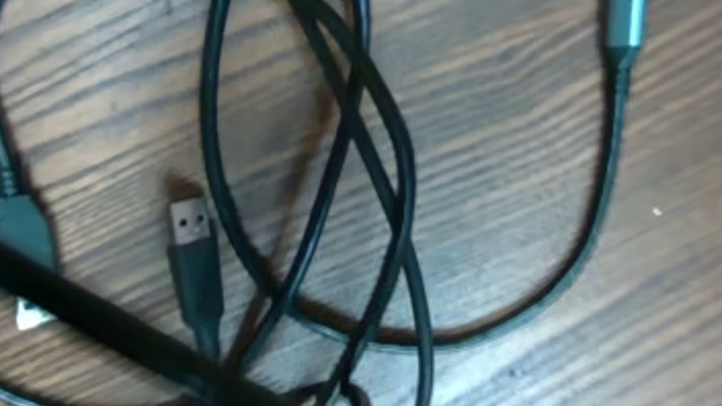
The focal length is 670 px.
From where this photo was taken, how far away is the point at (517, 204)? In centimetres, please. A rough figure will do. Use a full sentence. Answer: The depth of the point at (517, 204) is 21 cm.
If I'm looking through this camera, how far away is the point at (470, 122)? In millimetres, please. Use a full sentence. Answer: The camera is separated from the point at (470, 122) by 203 mm.
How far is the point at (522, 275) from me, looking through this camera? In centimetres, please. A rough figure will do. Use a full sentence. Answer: Measured from the camera, the point at (522, 275) is 22 cm away.
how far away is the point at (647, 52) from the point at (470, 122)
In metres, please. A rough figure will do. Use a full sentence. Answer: As the crow flies, the point at (470, 122) to the point at (647, 52) is 0.06 m.
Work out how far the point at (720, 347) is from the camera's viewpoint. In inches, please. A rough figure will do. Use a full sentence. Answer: Seen from the camera, the point at (720, 347) lies at a depth of 9 in.
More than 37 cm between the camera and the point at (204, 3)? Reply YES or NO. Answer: NO
